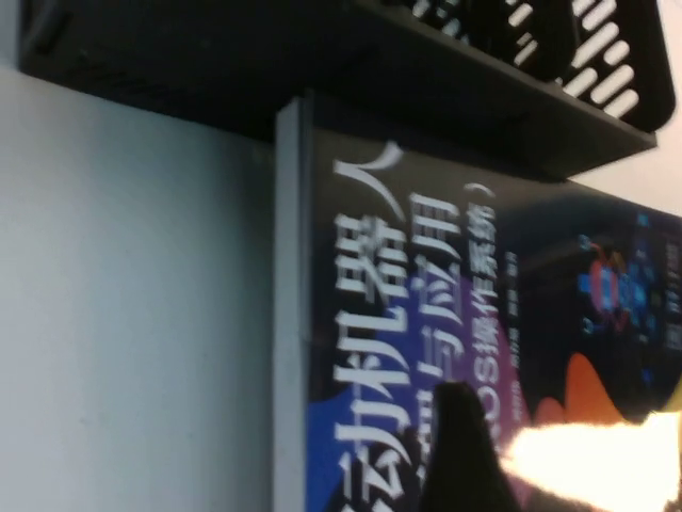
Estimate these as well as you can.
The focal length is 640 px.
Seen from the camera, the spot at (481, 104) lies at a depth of 9.9 inches.
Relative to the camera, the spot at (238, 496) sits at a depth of 9.1 inches.
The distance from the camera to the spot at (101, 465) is 8.0 inches.
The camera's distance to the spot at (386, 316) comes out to 9.2 inches.
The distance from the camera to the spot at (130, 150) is 9.2 inches.
